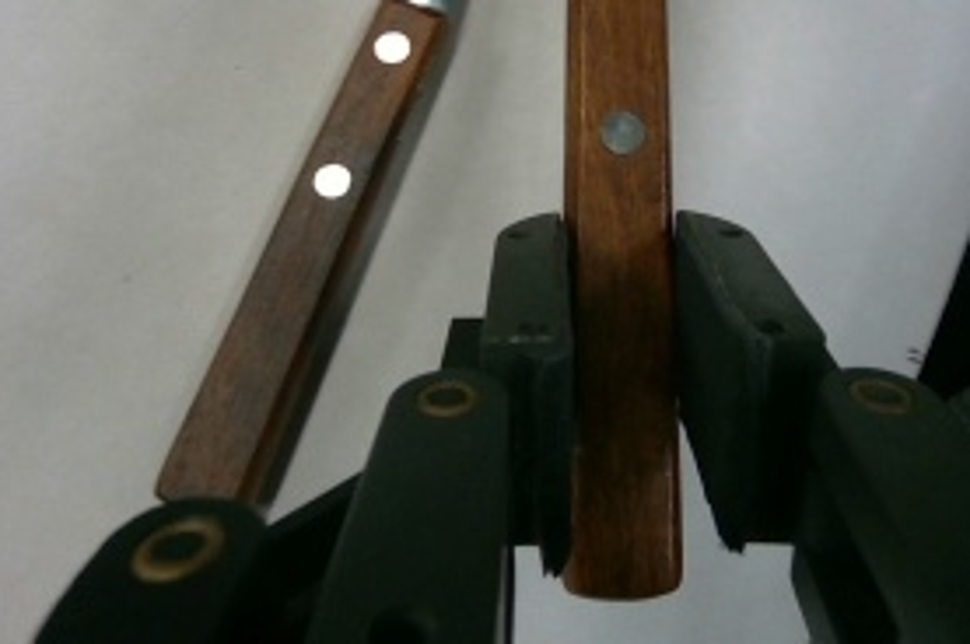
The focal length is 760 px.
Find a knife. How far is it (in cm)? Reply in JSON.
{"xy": [621, 260], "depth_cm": 8.7}
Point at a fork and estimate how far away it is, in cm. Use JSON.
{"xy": [323, 225], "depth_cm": 13.4}
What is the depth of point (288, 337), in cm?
13.1
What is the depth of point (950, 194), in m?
0.153
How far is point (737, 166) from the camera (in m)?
0.151
